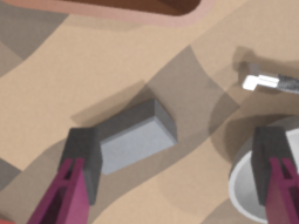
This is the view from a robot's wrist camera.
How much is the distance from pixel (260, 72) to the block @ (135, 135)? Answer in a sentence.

Between pixel (260, 72) and the block @ (135, 135), the distance is 7.1 centimeters.

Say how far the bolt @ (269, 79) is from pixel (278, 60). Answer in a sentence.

The distance of the bolt @ (269, 79) from pixel (278, 60) is about 1.2 centimeters.

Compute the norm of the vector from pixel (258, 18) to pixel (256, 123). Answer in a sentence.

Between pixel (258, 18) and pixel (256, 123), the distance is 6.7 centimeters.

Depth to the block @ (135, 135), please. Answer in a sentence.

The distance from the camera to the block @ (135, 135) comes out to 21.7 centimeters.

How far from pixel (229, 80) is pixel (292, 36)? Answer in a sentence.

As the crow flies, pixel (292, 36) to pixel (229, 80) is 3.8 centimeters.

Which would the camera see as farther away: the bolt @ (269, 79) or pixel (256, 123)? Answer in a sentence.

Between the bolt @ (269, 79) and pixel (256, 123), the one lying at greater depth is pixel (256, 123).

